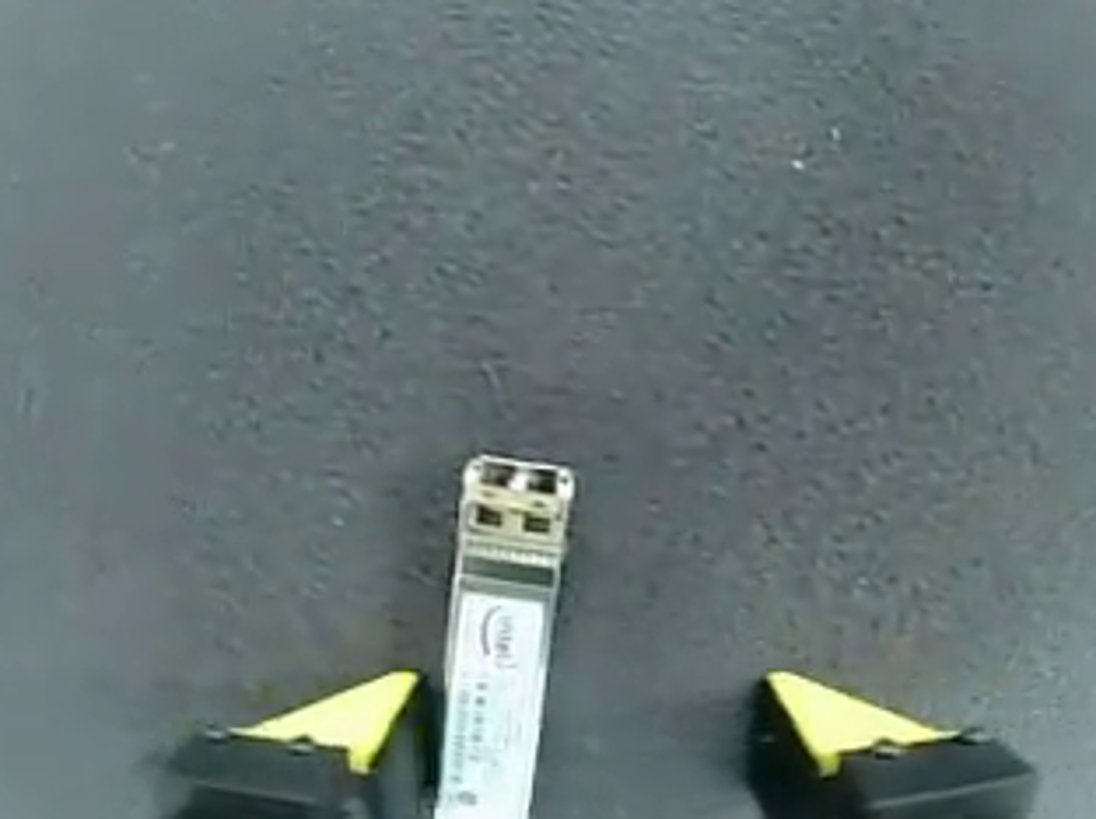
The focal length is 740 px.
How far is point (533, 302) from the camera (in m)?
0.099
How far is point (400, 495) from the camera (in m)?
0.098
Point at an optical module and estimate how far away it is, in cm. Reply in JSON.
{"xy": [491, 652], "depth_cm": 9.2}
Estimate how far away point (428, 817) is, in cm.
9.5
